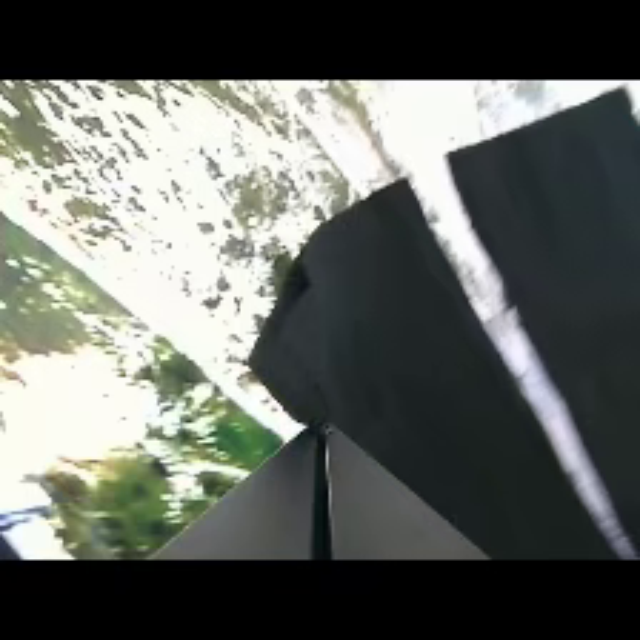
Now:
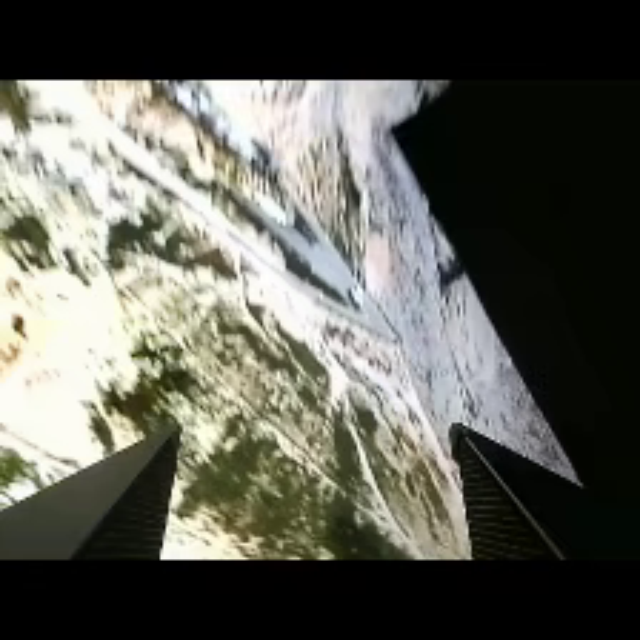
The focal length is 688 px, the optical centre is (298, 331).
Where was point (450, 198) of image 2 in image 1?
[516, 275]
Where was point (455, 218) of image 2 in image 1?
[521, 293]
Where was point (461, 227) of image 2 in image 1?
[526, 301]
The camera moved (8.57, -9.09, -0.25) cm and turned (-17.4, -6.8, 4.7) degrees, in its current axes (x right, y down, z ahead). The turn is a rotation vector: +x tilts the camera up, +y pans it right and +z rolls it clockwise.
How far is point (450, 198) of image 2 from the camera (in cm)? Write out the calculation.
Match in image 1: (516, 275)
Lens distortion: small
With the camera's turn undone = (516, 275) rotated by (17.4, 6.8, -4.7) degrees = (617, 19)
Parallax in y = 19 - 198 = -179 px
Pixels from centre = 19 - 331 = -312 px
Depth = (focal length * move down - pixels from centre * move ahead) / parallax = (688 * (-9.09) - (-312) * (-0.25)) / (-179) = (-6253.92 - 78) / (-179) = -6331.92 / (-179) = 35.4 cm
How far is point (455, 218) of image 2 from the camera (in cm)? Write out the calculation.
Match in image 1: (521, 293)
Lens distortion: small
With the camera's turn undone = (521, 293) rotated by (17.4, 6.8, -4.7) degrees = (622, 40)
Parallax in y = 40 - 218 = -178 px
Pixels from centre = 40 - 331 = -291 px
Depth = (focal length * move down - pixels from centre * move ahead) / parallax = (688 * (-9.09) - (-291) * (-0.25)) / (-178) = (-6253.92 - 72.75) / (-178) = -6326.67 / (-178) = 35.5 cm
